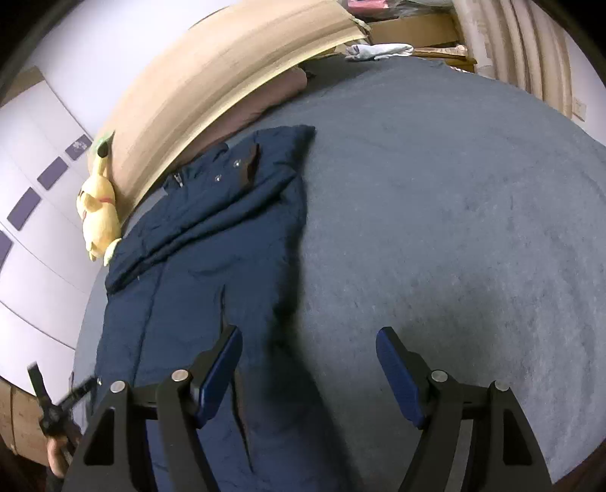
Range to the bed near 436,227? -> The depth is 6.6 in.
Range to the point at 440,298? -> The depth is 5.5 in.
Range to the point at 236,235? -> The depth is 9.8 in.
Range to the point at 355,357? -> The depth is 5.8 in.
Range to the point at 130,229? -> The depth is 22.1 in.
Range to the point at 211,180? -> The depth is 13.0 in.
